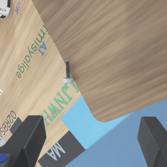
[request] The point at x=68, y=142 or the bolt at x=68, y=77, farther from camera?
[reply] the point at x=68, y=142
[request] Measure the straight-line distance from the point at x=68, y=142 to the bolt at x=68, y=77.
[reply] around 106 millimeters
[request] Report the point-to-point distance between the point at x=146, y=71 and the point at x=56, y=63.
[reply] around 124 millimeters
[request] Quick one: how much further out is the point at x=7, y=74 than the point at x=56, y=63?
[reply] around 58 millimeters
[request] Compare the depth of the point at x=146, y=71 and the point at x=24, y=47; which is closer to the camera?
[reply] the point at x=146, y=71
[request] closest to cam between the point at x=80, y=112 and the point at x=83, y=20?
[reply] the point at x=83, y=20
